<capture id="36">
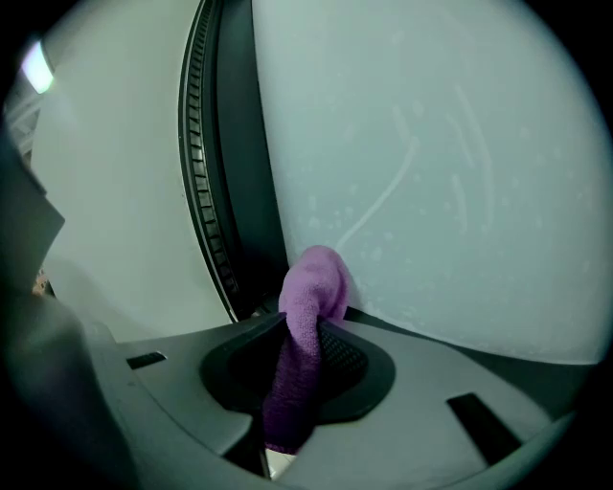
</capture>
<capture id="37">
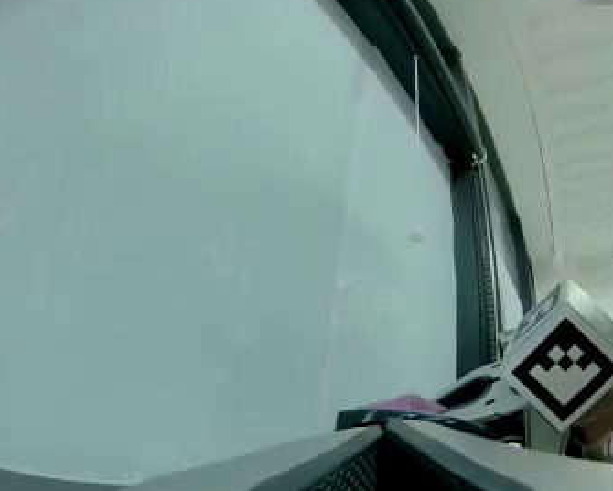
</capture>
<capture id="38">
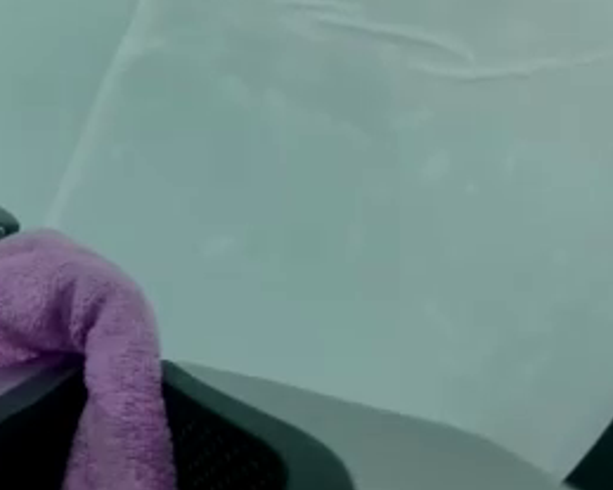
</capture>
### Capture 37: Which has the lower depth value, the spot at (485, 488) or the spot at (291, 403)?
the spot at (485, 488)

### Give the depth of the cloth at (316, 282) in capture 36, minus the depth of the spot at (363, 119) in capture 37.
-0.301 m

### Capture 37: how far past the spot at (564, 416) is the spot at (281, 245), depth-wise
0.144 m

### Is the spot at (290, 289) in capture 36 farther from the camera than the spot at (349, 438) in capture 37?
yep

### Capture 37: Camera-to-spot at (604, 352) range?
0.094 m

